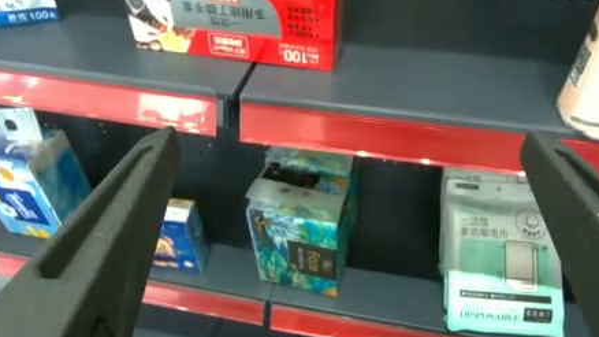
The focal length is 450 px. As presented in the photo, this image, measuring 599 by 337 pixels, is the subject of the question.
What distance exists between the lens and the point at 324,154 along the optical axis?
26.70 inches

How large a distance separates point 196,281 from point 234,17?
1.418 feet

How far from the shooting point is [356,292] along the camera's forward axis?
72.4cm

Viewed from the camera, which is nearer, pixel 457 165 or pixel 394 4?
pixel 457 165

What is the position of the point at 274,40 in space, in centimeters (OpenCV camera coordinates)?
(-2.6, -13.5, 47.6)

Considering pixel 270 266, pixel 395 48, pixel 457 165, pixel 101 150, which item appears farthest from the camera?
pixel 101 150

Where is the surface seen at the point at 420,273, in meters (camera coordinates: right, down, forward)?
(0.205, 0.177, 0.754)

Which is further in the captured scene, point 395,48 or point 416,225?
point 416,225

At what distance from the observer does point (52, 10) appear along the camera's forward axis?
0.56 m

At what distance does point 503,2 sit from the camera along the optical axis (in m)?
0.59

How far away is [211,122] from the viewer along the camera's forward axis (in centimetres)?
45.8

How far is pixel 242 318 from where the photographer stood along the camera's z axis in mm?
710

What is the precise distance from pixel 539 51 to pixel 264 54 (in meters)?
0.32

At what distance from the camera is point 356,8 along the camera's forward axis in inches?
23.37

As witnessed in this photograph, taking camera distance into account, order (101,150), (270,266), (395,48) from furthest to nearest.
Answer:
(101,150) → (270,266) → (395,48)

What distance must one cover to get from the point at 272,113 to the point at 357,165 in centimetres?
31.4

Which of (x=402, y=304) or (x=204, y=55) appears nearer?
(x=204, y=55)

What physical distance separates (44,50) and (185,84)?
0.596ft

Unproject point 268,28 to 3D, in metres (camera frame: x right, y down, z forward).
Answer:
(-0.031, -0.145, 0.467)

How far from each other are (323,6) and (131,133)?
52.9cm

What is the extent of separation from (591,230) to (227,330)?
994 mm

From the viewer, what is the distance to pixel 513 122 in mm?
412

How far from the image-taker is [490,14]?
0.57 m
